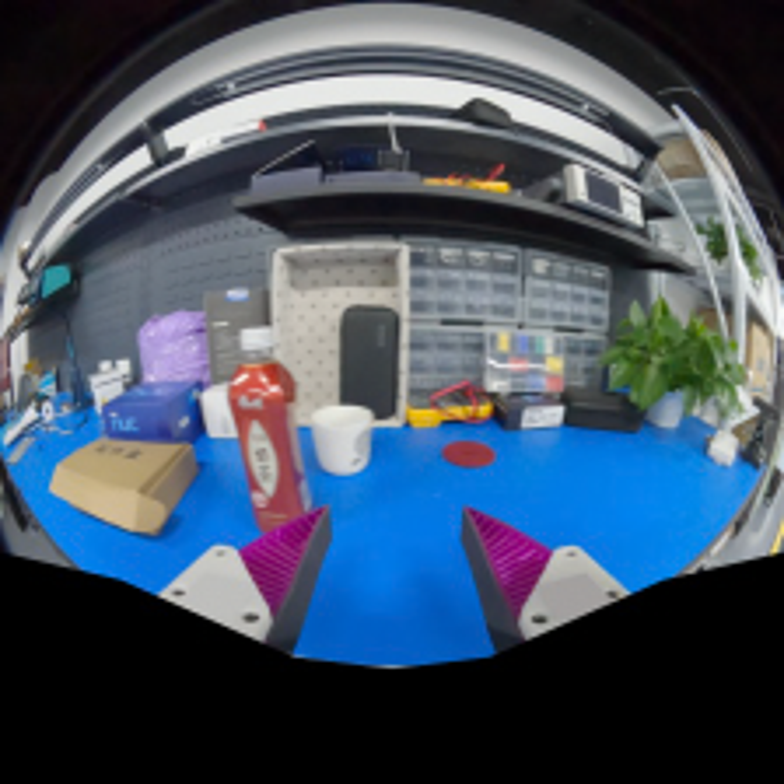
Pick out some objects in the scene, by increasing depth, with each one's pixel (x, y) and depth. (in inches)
- red drink bottle: [260, 393]; 9.6 in
- white cup: [341, 435]; 15.8 in
- blue tissue box: [155, 411]; 16.0 in
- red round coaster: [460, 453]; 19.6 in
- purple plastic bag: [173, 348]; 21.8 in
- black speaker: [369, 337]; 21.9 in
- beige pegboard bin: [313, 288]; 23.5 in
- clear plastic organizer box: [516, 358]; 24.5 in
- clear plastic organizer box: [446, 281]; 24.7 in
- clear plastic organizer box: [558, 292]; 24.9 in
- clear plastic organizer box: [439, 358]; 26.5 in
- clear plastic organizer box: [582, 355]; 26.7 in

